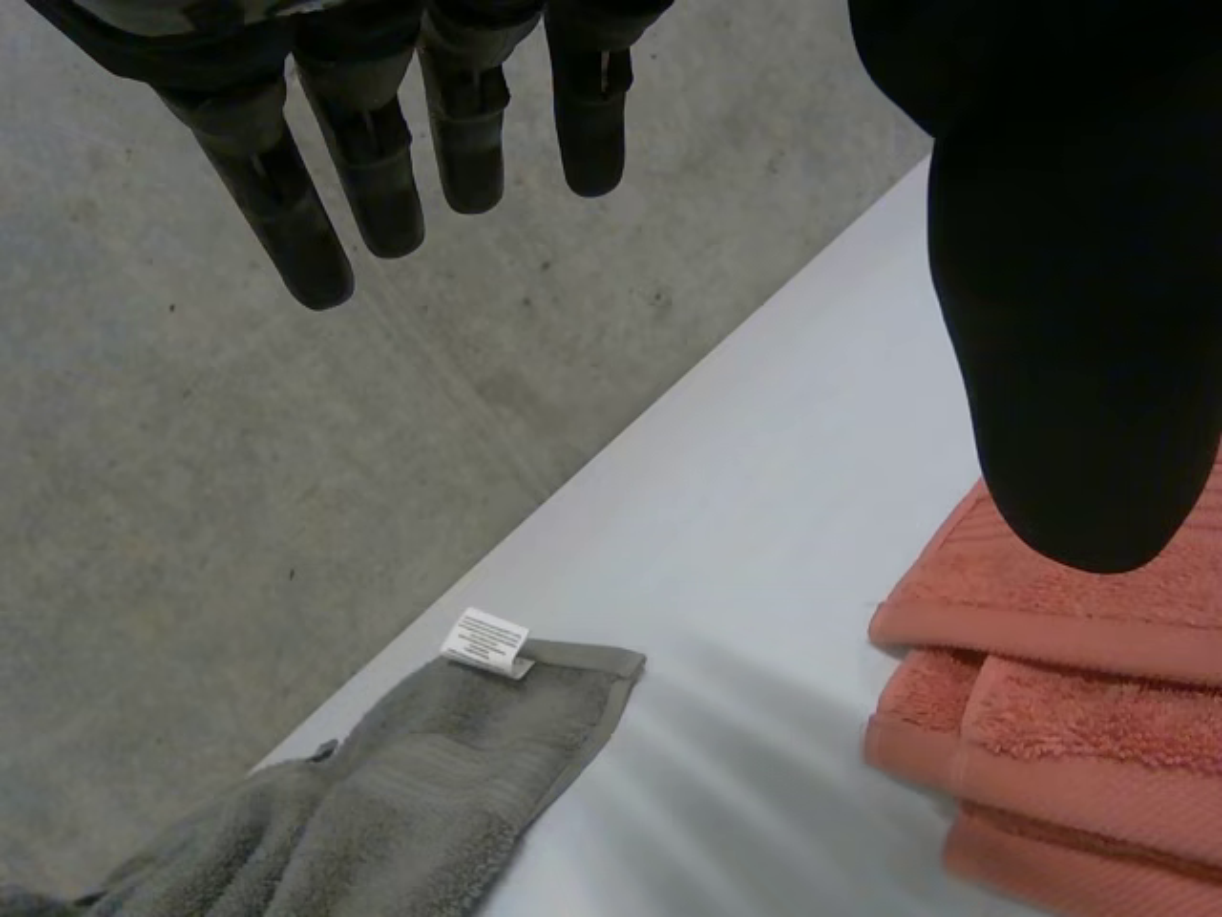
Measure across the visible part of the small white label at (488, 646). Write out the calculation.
True span ≈ 2.4 cm
Edges: (482, 667), (498, 618)
Span in the image = sqrt((498 - 482)^2 + (667 - 618)^2) = 52 px
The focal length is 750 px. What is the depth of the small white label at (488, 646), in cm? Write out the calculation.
Depth = focal length * true span / span in the image = 750 * 2.4 / 52 = 34.6 cm
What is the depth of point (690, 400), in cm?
67.1
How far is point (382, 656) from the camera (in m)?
0.635
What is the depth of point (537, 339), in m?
0.696
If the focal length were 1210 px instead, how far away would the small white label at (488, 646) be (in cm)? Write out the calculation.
Depth = focal length * true span / span in the image = 1210 * 2.4 / 52 = 55.8 cm
